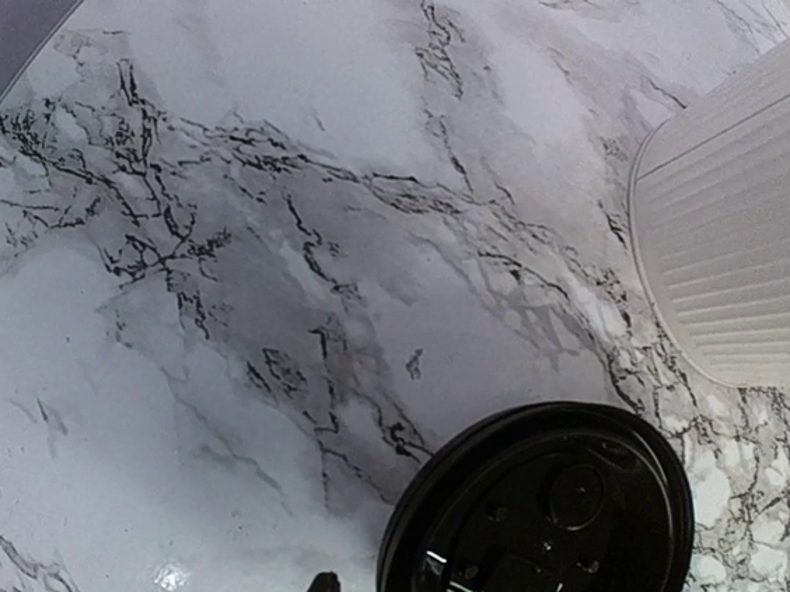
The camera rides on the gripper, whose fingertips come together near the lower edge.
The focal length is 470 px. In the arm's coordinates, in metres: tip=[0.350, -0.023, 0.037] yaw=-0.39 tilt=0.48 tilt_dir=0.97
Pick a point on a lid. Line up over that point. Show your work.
Lid: at (548, 524)
Where the gripper would land: (375, 587)
Gap right in the picture ≈ 0.047 m
Gap up in the picture ≈ 0.005 m
Picture right, in the arm's axes = (cos(yaw), sin(yaw)) = (cos(-0.39), sin(-0.39)) = (0.925, -0.380)
Picture up, in the arm's axes = (-sin(yaw), cos(yaw)) = (0.380, 0.925)
Move = gap right × picture right + gap up × picture up = 0.047 × (0.925, -0.380) + 0.005 × (0.380, 0.925) = (0.045, -0.013) m
Target = tip + move = (0.350, -0.023) + (0.045, -0.013) = (0.395, -0.036) m
Distance to move = √(0.045² + (-0.013)²) = 0.047 m
Lined up before the move (within 0.02 m)? 0.047 ≥ 0.02, so no
